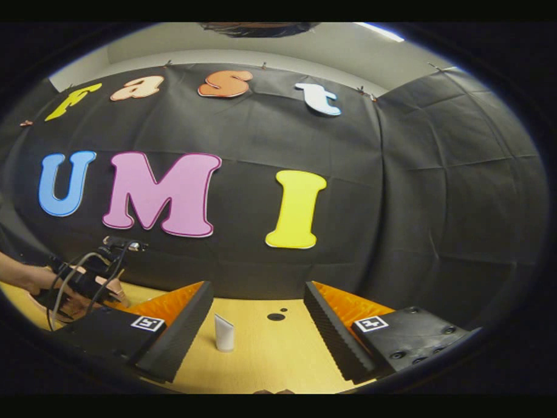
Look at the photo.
pixel (285, 98) camera distance (inches): 21.5
viewer distance to pixel (187, 341) (inches): 2.6
the white tube located at (224, 333) z distance from camera (inches): 10.4
Euclidean pixel (167, 103)–the white tube located at (224, 333) (inches): 30.4
